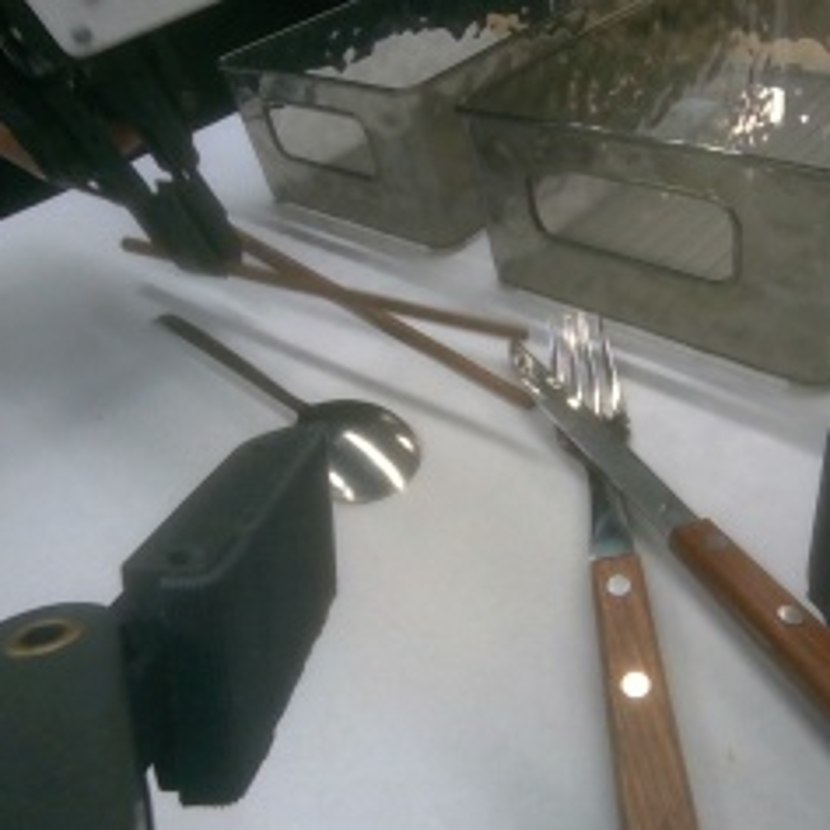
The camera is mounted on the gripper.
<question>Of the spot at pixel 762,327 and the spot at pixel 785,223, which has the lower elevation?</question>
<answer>the spot at pixel 762,327</answer>
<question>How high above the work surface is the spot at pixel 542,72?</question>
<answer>2.7 inches</answer>
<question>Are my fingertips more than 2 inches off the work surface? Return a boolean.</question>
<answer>true</answer>
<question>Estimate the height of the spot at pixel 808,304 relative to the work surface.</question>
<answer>1.3 inches</answer>
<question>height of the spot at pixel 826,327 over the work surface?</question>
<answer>1.0 inches</answer>
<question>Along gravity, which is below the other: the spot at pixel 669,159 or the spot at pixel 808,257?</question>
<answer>the spot at pixel 808,257</answer>
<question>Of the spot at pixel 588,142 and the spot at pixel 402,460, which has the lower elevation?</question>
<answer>the spot at pixel 402,460</answer>
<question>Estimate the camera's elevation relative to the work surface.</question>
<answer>6.9 inches</answer>
